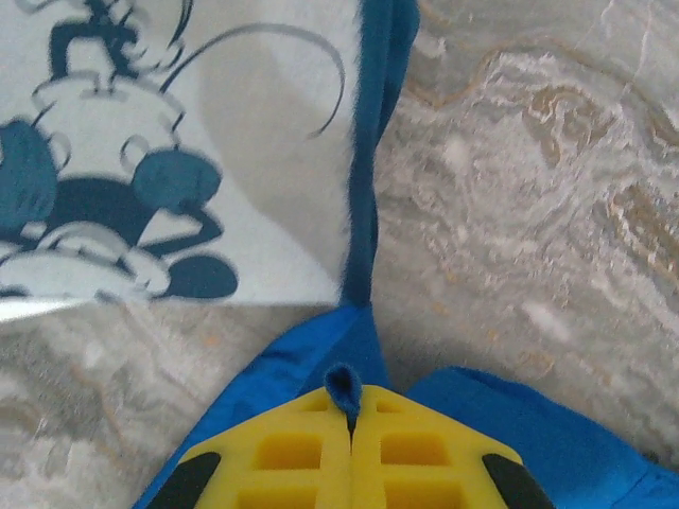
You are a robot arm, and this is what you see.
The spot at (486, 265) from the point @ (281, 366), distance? 12.9 centimetres
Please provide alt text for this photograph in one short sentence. A gripper pinches blue fabric beside a white panel bearing an upside-down cartoon print.
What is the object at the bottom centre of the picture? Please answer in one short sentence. It is a yellow gripper with two jaws.
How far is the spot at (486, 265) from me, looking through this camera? 24.0 centimetres
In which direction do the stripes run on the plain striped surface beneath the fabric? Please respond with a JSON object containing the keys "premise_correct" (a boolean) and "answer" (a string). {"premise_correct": false, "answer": "The surface is not striped; it has an irregular, marble-like pattern of grey, white and brown."}
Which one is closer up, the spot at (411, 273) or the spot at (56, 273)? the spot at (56, 273)
